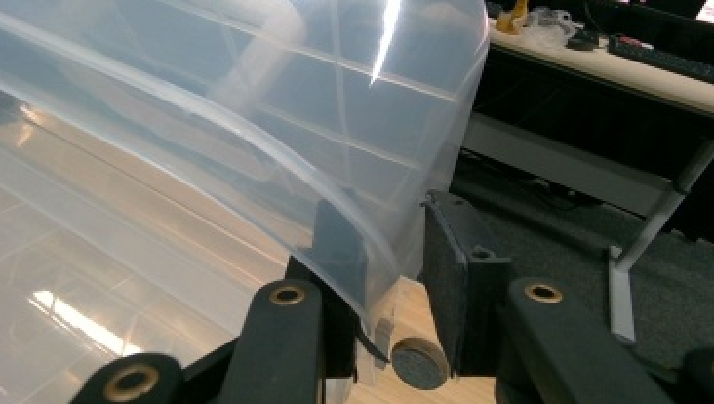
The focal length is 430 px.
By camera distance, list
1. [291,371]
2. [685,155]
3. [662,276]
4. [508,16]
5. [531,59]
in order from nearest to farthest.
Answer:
[291,371] → [531,59] → [508,16] → [685,155] → [662,276]

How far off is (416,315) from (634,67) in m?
0.989

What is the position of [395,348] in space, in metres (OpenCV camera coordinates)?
(0.033, 0.125, 0.365)

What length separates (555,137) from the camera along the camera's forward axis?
159.9cm

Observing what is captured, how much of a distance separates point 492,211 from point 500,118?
1.224 feet

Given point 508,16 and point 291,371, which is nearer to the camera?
point 291,371

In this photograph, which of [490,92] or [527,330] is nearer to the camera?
[527,330]

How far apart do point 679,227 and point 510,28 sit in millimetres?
1296

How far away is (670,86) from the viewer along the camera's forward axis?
0.927m

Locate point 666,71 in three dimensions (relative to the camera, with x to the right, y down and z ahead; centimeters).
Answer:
(78.2, -33.1, 105.9)

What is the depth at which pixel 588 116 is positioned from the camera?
152.1 centimetres

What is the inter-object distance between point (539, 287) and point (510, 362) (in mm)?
14

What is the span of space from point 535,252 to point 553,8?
82.1 cm

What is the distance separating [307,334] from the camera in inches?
2.49

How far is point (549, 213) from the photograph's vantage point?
70.13 inches

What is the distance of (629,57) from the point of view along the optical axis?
1090mm

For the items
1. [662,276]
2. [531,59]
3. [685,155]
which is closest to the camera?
[531,59]

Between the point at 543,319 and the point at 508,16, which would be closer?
the point at 543,319

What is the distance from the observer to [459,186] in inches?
71.82

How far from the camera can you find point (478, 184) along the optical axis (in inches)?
73.72

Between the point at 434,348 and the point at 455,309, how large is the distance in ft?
1.030

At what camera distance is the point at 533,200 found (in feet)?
6.050

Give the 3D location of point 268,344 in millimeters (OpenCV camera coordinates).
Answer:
(-13, 21, 62)
